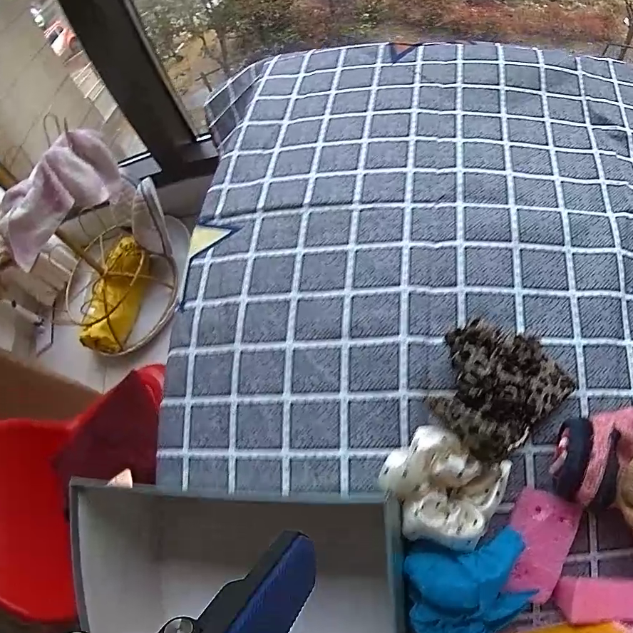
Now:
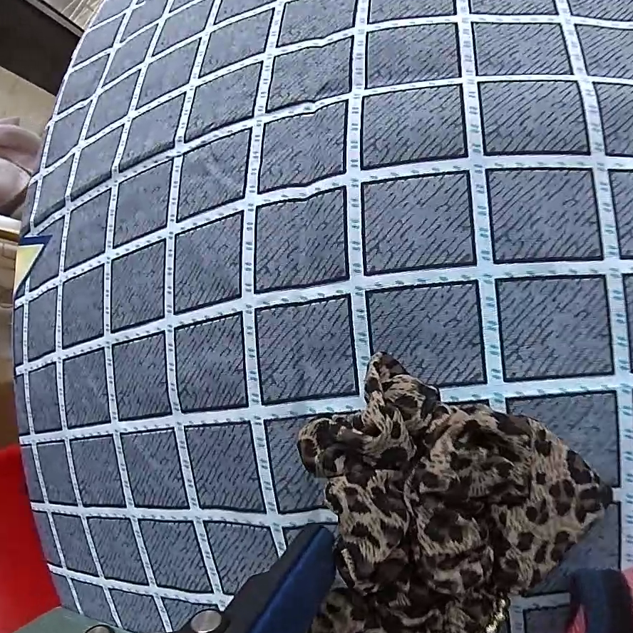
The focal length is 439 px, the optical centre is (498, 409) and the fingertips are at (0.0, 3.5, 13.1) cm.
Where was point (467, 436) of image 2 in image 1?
[518, 338]
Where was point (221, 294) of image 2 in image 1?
[387, 283]
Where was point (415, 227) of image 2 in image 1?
[488, 268]
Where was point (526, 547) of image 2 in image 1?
[539, 393]
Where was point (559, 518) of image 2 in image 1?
[552, 387]
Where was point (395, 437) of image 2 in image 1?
[490, 334]
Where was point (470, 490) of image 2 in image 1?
[518, 359]
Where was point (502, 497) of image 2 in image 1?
[532, 368]
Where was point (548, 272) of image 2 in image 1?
[545, 294]
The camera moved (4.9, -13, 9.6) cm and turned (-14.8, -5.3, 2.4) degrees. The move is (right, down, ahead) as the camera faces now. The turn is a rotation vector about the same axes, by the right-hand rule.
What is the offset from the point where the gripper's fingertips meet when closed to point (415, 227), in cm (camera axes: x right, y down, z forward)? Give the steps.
Match in image 1: (488, 268)
Lens distortion: significant, but it mostly cancels in the depth
With the camera's turn undone = (488, 268) rotated by (14.8, 5.3, -2.4) degrees = (521, 128)
Parallax in x = 521 - 415 = 106 px
Pixels from centre = 521 - 498 = 23 px
Depth = (focal length * move right - pixels from centre * move ahead) / parallax = (439 * 4.9 - 23 * 9.6) / 106 = (2151.1 - 220.8) / 106 = 1930.3 / 106 = 18.2 cm
Right of the camera ~ -3.7 cm
Down from the camera ~ -8.2 cm
Offset = (right, down, depth) - fingertips = (-3.7, -8.2, 18.2) - (0.0, 3.5, 13.1) = (-3.7, -11.7, 5.1) cm
Is that point where the fingertips would close? no
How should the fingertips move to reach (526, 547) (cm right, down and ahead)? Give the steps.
Match in image 1: (539, 393)
Lens distortion: small
With the camera's turn undone = (539, 393) rotated by (14.8, 5.3, -2.4) degrees = (580, 272)
Parallax in y = 272 - 547 = -275 px
Pixels from centre = 272 - 409 = -137 px
Depth = (focal length * move down - pixels from centre * move ahead) / parallax = (439 * (-13) - (-137) * 9.6) / (-275) = (-5707 - (-1315.2)) / (-275) = -4391.8 / (-275) = 16.0 cm
Right of the camera ~ 1.1 cm
Down from the camera ~ 5.2 cm
Offset = (right, down, depth) - fingertips = (1.1, 5.2, 16.0) - (0.0, 3.5, 13.1) = (1.1, 1.7, 2.9) cm
Is that point where the fingertips would close? no
